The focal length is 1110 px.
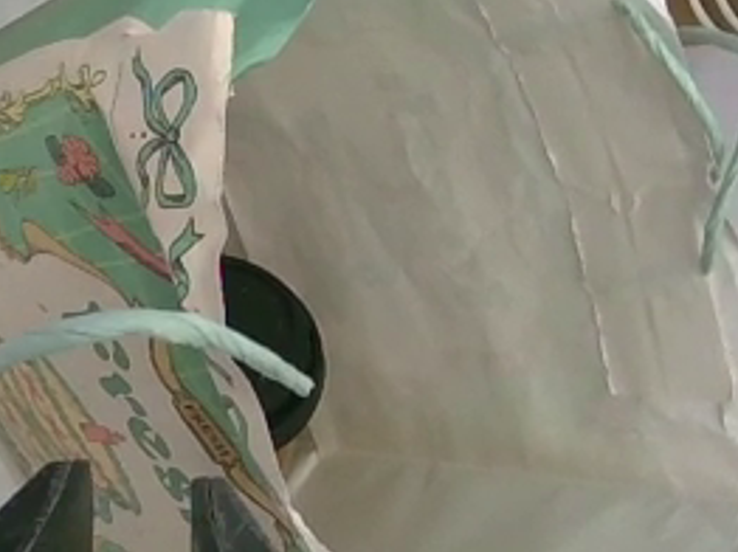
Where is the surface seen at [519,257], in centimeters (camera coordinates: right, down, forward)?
(4.5, -0.5, 35.8)

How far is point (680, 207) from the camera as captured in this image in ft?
1.021

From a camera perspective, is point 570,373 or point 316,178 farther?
point 316,178

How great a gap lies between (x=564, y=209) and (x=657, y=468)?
81mm

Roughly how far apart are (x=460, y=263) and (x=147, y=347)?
14.4 centimetres

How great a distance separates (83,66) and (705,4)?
0.417m

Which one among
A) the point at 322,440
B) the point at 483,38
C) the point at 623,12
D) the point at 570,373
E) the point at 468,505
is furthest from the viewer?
the point at 322,440

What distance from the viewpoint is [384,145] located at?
1.235 feet

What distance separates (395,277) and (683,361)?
111 millimetres

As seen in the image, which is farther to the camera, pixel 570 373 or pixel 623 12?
pixel 570 373

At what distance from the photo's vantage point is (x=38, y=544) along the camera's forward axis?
0.346 ft

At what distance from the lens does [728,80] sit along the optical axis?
741 millimetres

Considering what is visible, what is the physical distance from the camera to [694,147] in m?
0.301

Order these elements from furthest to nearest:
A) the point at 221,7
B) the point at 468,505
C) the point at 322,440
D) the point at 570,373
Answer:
the point at 322,440, the point at 468,505, the point at 570,373, the point at 221,7

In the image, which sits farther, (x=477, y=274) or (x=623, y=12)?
(x=477, y=274)

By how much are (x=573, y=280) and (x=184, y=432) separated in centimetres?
13.7

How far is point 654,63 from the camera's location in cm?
29.3

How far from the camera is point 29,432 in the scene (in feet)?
1.246

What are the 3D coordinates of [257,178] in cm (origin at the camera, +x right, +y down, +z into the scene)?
(-4.3, -3.7, 43.0)

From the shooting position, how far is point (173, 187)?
0.209 meters

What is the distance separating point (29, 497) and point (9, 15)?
0.370 meters

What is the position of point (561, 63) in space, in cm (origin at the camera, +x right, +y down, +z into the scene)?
(5.0, -5.6, 31.3)

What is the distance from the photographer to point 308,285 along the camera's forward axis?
1.455ft
